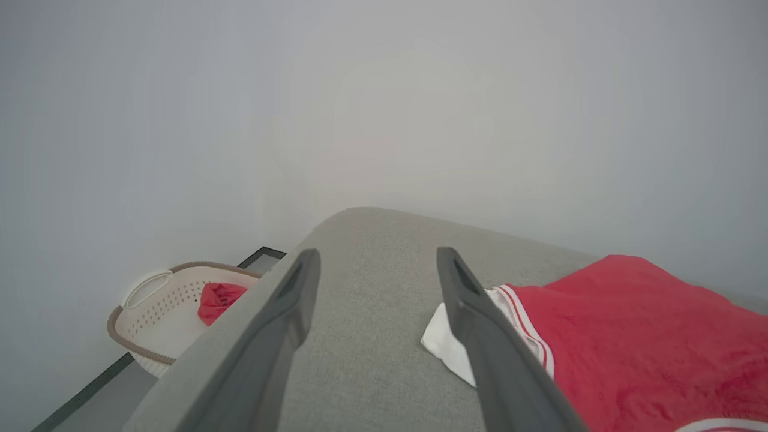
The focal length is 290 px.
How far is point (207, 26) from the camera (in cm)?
61.2
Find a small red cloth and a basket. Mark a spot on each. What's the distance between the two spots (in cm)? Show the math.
Small red cloth: pixel (219, 294), depth ≈ 66.6 cm
Basket: pixel (156, 326), depth ≈ 64.6 cm
Offset in the image plane ≈ 15.4 cm
Depth offset = 66.6 − 64.6 = 2.0 cm
Straight-line distance = √(offset in the image plane² + depth offset²) = √(15.4² + 2.0²) = 15.5 cm
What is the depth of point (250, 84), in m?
0.738
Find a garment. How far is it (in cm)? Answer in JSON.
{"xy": [646, 345], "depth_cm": 27.1}
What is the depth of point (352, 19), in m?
0.598
